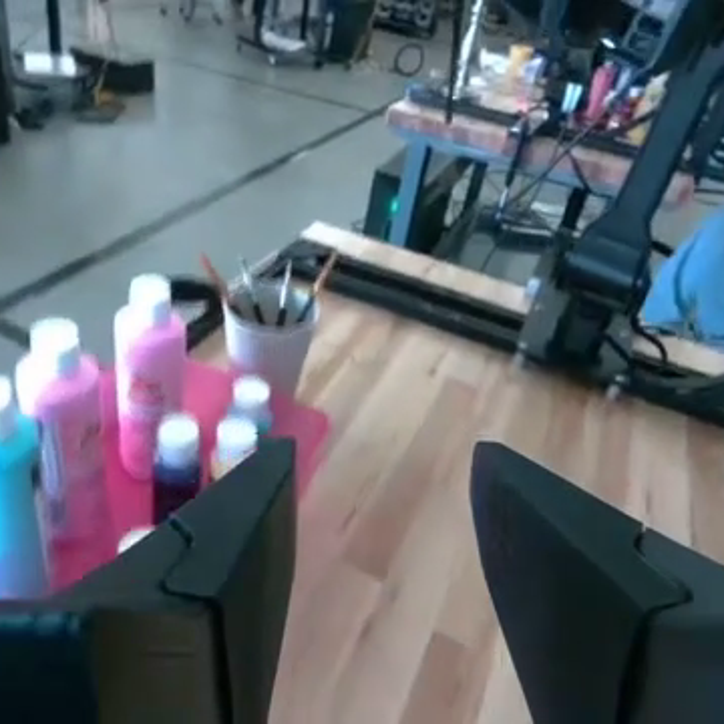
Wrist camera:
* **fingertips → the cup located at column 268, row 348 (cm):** 44
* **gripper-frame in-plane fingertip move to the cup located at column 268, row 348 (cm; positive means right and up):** -6, -12
